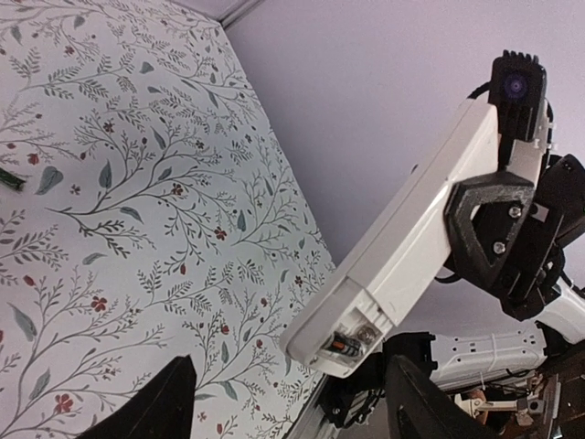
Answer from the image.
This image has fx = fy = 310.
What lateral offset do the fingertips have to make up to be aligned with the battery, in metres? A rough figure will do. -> Right by 0.02 m.
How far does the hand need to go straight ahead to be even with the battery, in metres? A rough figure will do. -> 0.02 m.
